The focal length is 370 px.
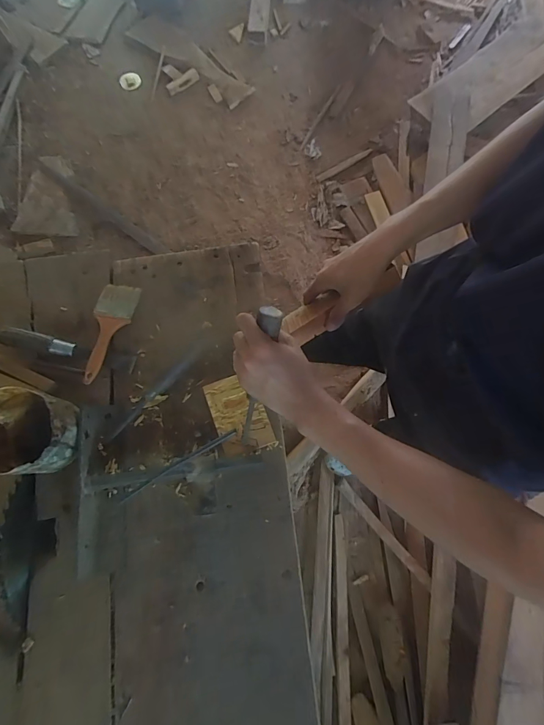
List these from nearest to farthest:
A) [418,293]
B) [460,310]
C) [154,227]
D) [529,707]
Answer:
[460,310] < [418,293] < [529,707] < [154,227]

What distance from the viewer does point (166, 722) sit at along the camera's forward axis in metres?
0.511

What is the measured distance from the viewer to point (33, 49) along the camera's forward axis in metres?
1.971

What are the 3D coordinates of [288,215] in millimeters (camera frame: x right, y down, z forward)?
(76, -687, 1745)

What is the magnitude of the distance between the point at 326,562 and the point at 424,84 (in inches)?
93.86

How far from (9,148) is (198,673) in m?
2.253

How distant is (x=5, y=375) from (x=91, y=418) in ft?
0.558

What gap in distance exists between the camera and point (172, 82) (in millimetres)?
1939

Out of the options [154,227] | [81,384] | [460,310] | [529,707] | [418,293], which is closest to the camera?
[460,310]

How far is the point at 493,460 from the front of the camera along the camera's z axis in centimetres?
40.2

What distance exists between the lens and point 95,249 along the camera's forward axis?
1646mm

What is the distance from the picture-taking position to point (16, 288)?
69.3 cm

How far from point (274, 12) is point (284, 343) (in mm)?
2593

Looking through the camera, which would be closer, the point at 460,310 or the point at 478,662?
the point at 460,310

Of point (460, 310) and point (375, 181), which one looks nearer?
point (460, 310)

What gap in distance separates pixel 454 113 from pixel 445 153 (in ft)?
0.800

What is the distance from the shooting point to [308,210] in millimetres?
1749

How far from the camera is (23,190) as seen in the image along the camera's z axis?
1.767 meters

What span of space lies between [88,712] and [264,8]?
300.8 cm

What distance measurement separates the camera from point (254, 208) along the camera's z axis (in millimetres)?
1774

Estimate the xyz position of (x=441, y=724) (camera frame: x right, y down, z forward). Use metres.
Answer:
(0.478, 1.022, 1.054)

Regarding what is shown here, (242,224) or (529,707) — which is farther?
(242,224)

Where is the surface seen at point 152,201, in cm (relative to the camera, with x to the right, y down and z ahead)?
(-55.9, -75.3, 174.7)
